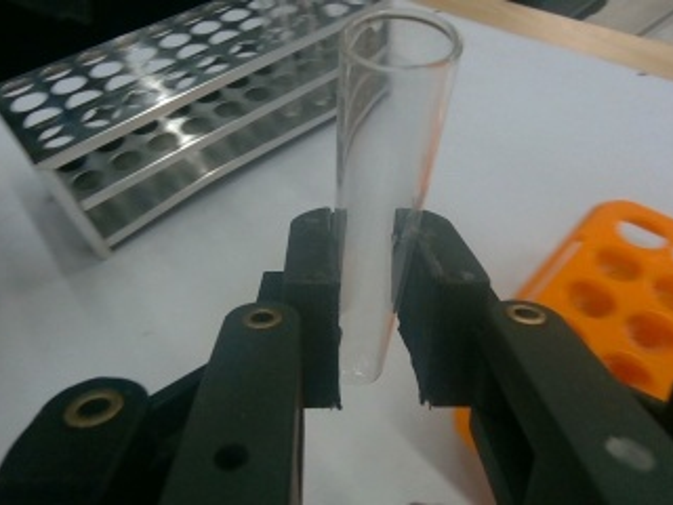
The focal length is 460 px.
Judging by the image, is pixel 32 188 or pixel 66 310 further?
pixel 32 188

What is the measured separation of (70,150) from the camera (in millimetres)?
224

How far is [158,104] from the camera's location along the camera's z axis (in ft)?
0.798

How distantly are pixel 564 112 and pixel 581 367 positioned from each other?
0.318 meters

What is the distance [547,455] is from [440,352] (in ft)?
0.092

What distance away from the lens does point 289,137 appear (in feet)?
1.038

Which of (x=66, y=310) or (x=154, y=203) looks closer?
(x=66, y=310)

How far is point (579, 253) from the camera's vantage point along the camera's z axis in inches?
7.24

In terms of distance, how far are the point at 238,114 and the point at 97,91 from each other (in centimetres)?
7.9

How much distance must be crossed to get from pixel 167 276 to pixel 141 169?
0.204 ft

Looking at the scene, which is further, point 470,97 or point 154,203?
point 470,97

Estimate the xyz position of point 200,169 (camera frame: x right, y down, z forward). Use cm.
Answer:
(-8.5, -5.2, 28.7)

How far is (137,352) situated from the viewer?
0.229 metres

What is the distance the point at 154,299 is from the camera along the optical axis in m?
0.250

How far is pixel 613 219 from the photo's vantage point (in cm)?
19.5

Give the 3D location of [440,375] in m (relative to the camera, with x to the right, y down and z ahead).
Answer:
(0.018, 0.022, 0.081)

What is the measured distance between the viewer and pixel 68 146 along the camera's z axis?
0.224m
